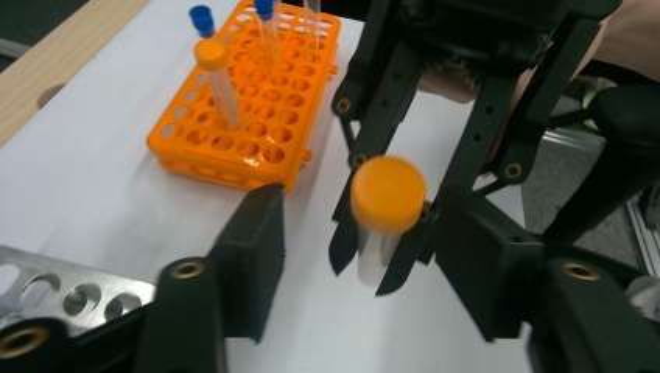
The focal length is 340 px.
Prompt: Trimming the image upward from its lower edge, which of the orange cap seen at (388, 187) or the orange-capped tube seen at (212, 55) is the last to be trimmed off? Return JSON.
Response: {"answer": "the orange-capped tube"}

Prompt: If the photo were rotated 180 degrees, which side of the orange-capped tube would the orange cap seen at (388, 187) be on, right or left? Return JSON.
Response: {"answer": "left"}

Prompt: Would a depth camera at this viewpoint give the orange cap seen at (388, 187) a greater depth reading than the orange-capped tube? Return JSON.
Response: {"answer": "no"}

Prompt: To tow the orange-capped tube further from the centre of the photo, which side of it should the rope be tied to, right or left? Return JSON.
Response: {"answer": "left"}

